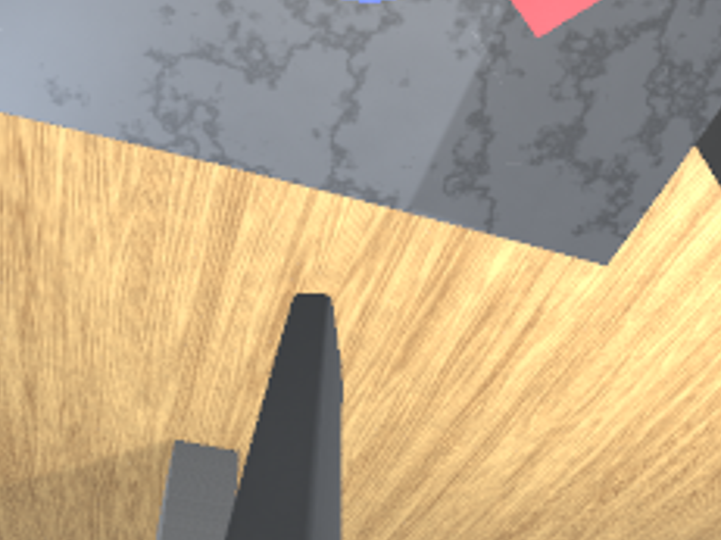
Along the viewing direction, how far away is point (88, 338)? A rough figure will do. The camera is 1.9 m from point (88, 338).
Along the viewing direction, how far away is point (92, 226)? A rough figure will do. The camera is 1.6 m from point (92, 226).
Along the viewing direction, how far away is point (4, 373)? A rough figure will do. The camera is 2.0 m from point (4, 373).
Along the viewing direction, how far away is point (226, 422)? A rough figure will do. The camera is 2.2 m from point (226, 422).
Along the viewing direction, how far away is point (560, 454)? A rough figure will do. The camera is 2.4 m from point (560, 454).
Along the viewing direction, how far away is point (394, 310)? A rough figure will do. The camera is 1.8 m from point (394, 310).
